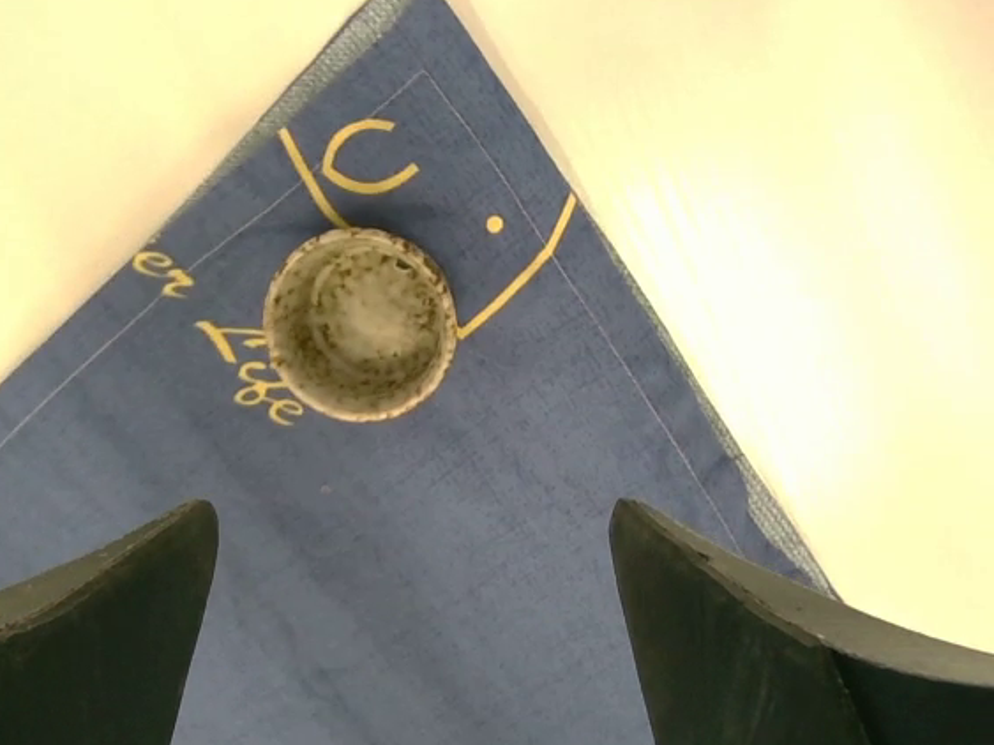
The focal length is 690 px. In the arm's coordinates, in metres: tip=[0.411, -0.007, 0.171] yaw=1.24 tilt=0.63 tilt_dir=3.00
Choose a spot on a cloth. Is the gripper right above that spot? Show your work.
Cloth: pixel (415, 659)
Going straight down, the gripper lands at: (465, 374)
Offset right in the picture: about -0.021 m
Offset up in the picture: about -0.144 m
Picture right, in the arm's axes = (cos(yaw), sin(yaw)) = (cos(1.24), sin(1.24)) = (0.325, 0.946)
Picture up, in the arm's axes = (-sin(yaw), cos(yaw)) = (-0.946, 0.325)
Move = offset right * picture right + offset up * picture up = -0.021 * (0.325, 0.946) + (-0.144) * (-0.946, 0.325) = (0.129, -0.067) m
Goal = tip + move = (0.411, -0.007) + (0.129, -0.067) = (0.540, -0.074) m
Length of the move = sqrt(0.129^2 + (-0.067)^2) = 0.145 m
Lined up (within 0.02 m)? 0.145 >= 0.02, so no
